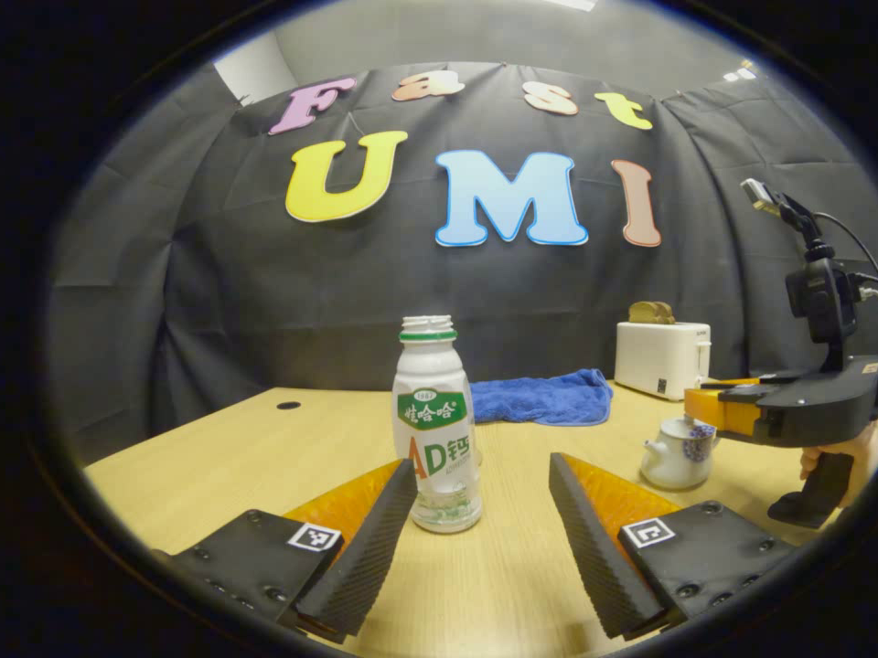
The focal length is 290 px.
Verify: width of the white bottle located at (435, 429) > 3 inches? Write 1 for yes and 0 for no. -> 0
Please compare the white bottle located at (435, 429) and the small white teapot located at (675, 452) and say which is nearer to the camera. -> The white bottle
